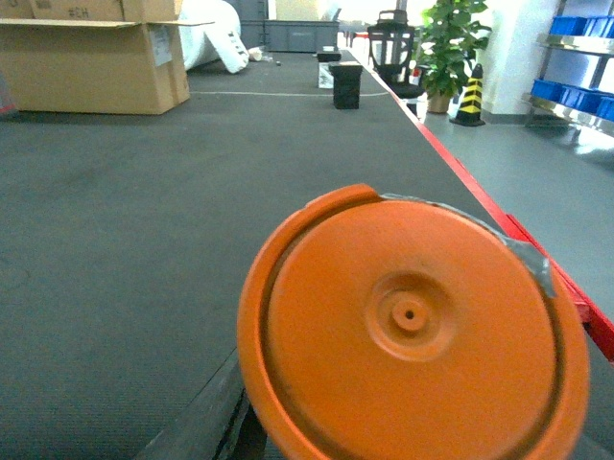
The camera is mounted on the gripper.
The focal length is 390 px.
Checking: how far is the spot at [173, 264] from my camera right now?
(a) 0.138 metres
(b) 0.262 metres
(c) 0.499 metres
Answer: c
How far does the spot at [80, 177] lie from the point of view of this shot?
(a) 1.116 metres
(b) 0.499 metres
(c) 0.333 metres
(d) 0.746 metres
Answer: d
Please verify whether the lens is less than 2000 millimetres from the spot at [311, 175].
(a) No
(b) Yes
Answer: b
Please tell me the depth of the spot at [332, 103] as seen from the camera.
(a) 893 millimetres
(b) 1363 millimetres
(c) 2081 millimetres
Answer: b
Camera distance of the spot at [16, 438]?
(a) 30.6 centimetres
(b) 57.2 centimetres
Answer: a
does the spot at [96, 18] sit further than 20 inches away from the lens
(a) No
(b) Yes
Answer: b
